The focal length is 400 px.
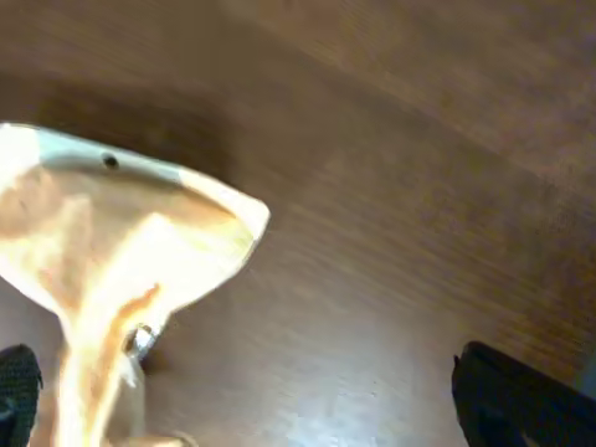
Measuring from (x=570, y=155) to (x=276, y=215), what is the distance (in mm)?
184

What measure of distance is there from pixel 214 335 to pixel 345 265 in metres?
0.088

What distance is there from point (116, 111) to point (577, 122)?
0.881 ft

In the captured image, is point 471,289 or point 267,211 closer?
point 267,211

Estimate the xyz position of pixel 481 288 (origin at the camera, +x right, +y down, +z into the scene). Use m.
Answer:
(0.113, 0.041, 0.262)

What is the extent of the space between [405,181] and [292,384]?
0.139m

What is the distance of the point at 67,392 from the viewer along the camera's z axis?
0.160m

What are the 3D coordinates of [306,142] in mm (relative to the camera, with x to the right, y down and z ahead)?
(4, -45, 225)

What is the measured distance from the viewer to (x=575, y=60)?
251 mm

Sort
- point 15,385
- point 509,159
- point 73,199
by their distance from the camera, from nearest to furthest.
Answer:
point 15,385
point 73,199
point 509,159

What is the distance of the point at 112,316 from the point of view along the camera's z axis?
0.554 ft

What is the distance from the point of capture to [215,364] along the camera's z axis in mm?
235

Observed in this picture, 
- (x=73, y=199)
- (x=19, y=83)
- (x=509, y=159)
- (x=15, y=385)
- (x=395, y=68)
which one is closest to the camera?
(x=15, y=385)

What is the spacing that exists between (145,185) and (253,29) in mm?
102

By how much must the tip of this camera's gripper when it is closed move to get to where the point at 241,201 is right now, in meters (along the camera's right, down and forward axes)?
(-0.017, -0.044, 0.097)

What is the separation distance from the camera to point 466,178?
9.78 inches

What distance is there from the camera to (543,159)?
0.843 ft

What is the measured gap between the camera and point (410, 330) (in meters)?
0.257

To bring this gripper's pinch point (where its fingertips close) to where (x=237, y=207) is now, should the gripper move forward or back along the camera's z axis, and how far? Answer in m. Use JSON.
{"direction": "forward", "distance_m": 0.097}

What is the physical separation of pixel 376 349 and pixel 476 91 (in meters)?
0.163

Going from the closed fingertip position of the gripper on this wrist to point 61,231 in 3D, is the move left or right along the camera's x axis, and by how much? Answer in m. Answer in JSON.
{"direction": "left", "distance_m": 0.091}

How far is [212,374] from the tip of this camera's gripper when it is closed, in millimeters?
157

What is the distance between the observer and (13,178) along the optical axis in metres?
0.164

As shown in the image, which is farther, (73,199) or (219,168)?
(219,168)

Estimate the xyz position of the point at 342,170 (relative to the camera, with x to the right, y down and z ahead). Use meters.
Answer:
(0.024, -0.030, 0.232)

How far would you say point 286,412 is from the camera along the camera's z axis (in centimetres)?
24.9

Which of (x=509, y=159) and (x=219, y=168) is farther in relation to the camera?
(x=509, y=159)
